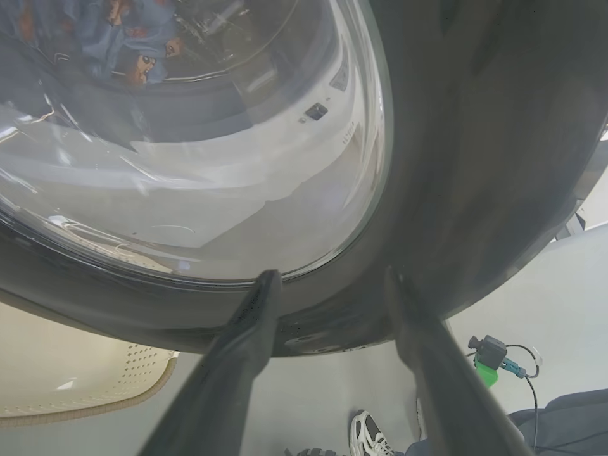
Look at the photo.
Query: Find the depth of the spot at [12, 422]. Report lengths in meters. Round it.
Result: 0.42 m or so.
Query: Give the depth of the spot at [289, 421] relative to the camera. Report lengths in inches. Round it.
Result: The camera is 27 in from the spot at [289, 421].
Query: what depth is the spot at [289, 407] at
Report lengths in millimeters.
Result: Roughly 692 mm from the viewpoint.
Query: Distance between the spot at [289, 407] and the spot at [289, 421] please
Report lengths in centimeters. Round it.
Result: Just about 3 cm.
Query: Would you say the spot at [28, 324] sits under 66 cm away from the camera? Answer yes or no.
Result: yes
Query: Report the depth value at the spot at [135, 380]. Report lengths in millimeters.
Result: Looks like 531 mm.
